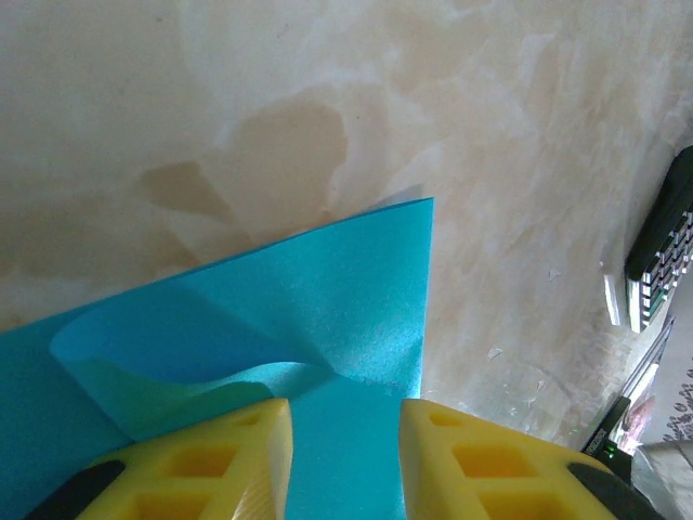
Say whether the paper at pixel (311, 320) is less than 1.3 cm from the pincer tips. no
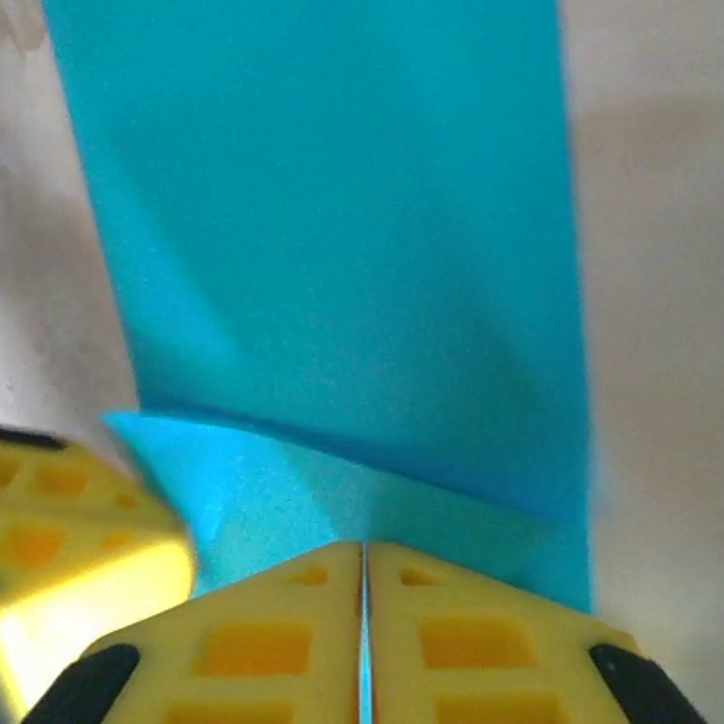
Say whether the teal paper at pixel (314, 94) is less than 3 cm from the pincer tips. no
